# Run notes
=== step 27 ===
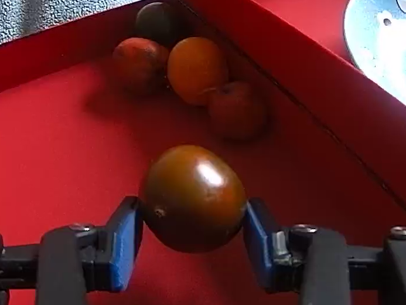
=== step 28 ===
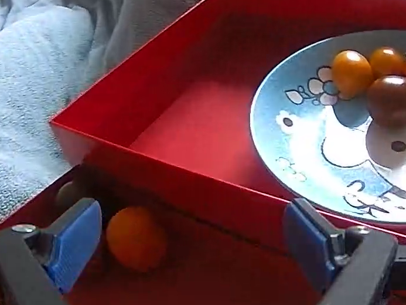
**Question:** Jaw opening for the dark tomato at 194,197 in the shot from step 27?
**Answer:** 3 cm

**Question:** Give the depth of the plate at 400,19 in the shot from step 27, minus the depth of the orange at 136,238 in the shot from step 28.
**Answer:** 5 cm

